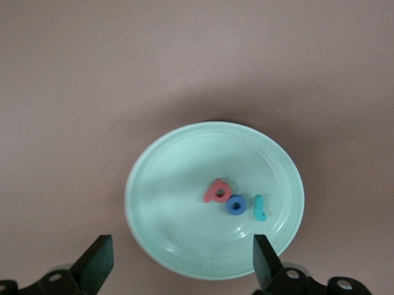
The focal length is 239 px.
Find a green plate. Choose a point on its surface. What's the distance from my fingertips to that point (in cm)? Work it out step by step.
Where the fingertips would meet: pixel (183, 240), depth ≈ 16.4 cm
Green plate: pixel (173, 197), depth ≈ 28.5 cm
Forward = object depth - fingertip depth = 28.5 - 16.4 = 12.1 cm
Right of the fingertips ≈ -2.0 cm
Down from the fingertips ≈ -0.6 cm
Straight-line distance = sqrt(forward^2 + right^2 + down^2) = sqrt(12.1^2 + (-2.0)^2 + (-0.6)^2) = 12.3 cm
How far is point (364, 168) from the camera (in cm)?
27.4
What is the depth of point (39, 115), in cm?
26.9
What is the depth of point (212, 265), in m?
0.298
